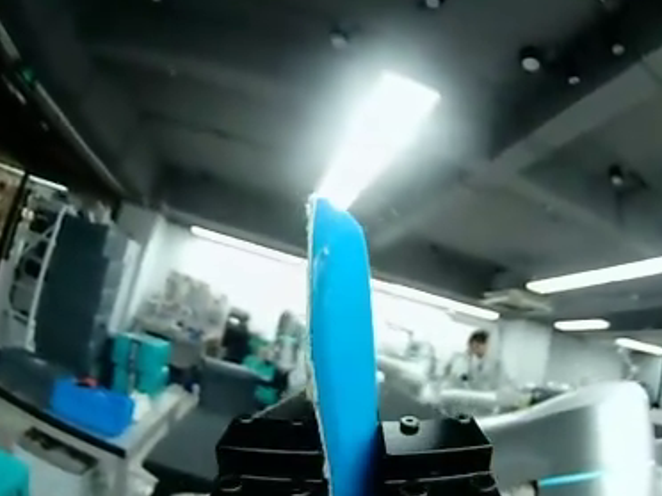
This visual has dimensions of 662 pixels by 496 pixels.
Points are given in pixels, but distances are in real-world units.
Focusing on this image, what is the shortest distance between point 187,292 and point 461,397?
3.879 metres

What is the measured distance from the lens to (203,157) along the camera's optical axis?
4.079 metres

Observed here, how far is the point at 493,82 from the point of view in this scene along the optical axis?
6.616 ft

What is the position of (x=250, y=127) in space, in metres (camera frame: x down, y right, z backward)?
(-1.095, -0.742, -3.249)

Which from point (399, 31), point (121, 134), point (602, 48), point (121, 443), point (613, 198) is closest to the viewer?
point (121, 443)

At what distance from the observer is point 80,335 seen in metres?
1.542

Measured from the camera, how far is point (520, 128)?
2025 mm

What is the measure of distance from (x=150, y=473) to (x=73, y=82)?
3.313 m

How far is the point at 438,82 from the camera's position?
7.169 ft

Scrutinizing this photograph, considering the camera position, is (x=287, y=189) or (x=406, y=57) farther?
(x=287, y=189)

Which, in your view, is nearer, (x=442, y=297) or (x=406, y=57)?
(x=406, y=57)

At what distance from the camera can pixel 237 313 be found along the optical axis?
14.621ft

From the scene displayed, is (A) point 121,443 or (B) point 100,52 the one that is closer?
(A) point 121,443

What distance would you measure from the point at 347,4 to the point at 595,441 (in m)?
2.237

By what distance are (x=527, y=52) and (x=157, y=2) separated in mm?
2442

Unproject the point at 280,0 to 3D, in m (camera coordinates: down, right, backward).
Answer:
(-1.488, -0.325, -1.905)

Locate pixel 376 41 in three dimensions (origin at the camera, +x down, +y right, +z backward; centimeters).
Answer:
(-126.0, 26.3, -204.3)

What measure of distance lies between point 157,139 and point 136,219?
4.492 ft

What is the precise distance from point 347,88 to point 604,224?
92.75 inches

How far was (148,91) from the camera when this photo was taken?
121.68 inches

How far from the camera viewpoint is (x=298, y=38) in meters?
2.183

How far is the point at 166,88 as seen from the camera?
298.2cm

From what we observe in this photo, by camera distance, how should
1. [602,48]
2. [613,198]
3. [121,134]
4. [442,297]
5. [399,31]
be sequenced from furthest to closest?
[442,297] > [121,134] > [613,198] > [399,31] > [602,48]
